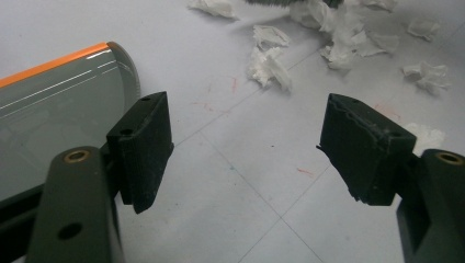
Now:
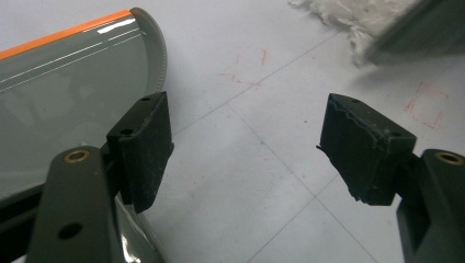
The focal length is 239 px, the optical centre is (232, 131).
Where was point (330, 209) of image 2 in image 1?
[294, 229]
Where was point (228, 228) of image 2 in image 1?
[200, 252]
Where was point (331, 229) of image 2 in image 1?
[295, 248]
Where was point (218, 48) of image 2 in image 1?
[192, 78]
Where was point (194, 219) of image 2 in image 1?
[168, 245]
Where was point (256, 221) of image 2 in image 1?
[225, 244]
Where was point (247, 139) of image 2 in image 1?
[218, 165]
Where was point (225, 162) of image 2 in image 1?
[197, 188]
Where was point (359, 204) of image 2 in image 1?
[320, 222]
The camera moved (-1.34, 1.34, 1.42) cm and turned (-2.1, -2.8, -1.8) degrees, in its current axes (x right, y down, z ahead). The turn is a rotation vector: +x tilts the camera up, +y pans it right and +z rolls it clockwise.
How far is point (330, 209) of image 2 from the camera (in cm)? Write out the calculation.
Same point in image 1: (294, 229)
Lens distortion: small
Without the rotation = (294, 229) rotated by (2.1, 2.8, 1.8) degrees = (303, 222)
Parallax in x = 303 − 330 = -27 px
Pixels from centre = 303 − 232 = 71 px
Depth = (focal length × move right − pixels from centre × move ahead) / parallax = (239 × (-1.34) − 71 × 1.42) / (-27) = (-320.26 − 100.82) / (-27) = -421.08 / (-27) = 15.6 cm
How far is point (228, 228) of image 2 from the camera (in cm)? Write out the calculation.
Same point in image 1: (200, 252)
Lens distortion: small
Without the rotation = (200, 252) rotated by (2.1, 2.8, 1.8) degrees = (209, 240)
Parallax in x = 209 − 228 = -19 px
Pixels from centre = 209 − 232 = -23 px
Depth = (focal length × move right − pixels from centre × move ahead) / parallax = (239 × (-1.34) − (-23) × 1.42) / (-19) = (-320.26 − (-32.66)) / (-19) = -287.6 / (-19) = 15.1 cm
